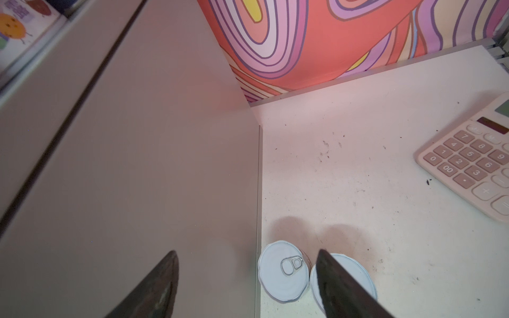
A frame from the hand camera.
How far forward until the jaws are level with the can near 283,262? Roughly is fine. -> 108 millimeters.
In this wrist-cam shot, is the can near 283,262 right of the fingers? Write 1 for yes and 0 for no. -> 1
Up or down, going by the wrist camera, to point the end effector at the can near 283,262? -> Down.
